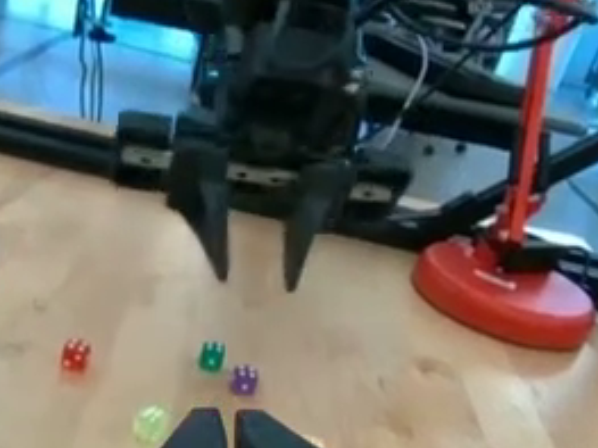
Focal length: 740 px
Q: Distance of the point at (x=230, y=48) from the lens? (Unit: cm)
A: About 48.6 centimetres
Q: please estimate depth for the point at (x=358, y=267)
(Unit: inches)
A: About 26.1 inches
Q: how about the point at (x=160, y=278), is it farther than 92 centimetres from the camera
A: Nope
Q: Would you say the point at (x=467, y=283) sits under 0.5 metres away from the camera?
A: Nope
